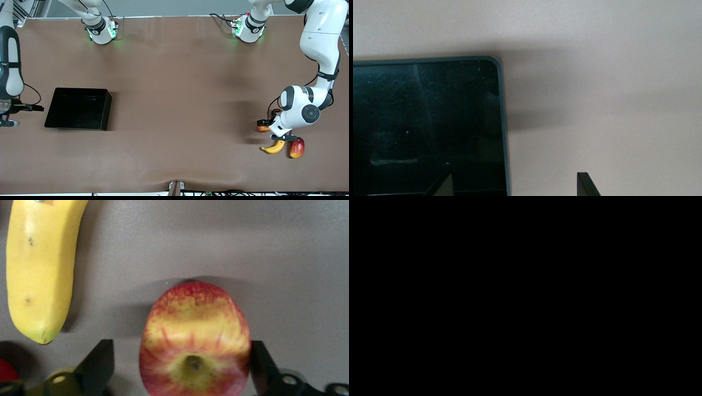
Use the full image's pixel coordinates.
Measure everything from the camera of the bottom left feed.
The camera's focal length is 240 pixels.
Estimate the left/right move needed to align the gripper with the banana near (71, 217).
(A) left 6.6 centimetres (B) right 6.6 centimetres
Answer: A
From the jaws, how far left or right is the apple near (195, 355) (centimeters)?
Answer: right 1.0 centimetres
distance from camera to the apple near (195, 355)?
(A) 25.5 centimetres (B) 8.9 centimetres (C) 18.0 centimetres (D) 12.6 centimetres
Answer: D
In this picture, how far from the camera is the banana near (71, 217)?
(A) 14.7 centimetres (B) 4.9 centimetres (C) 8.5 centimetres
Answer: A
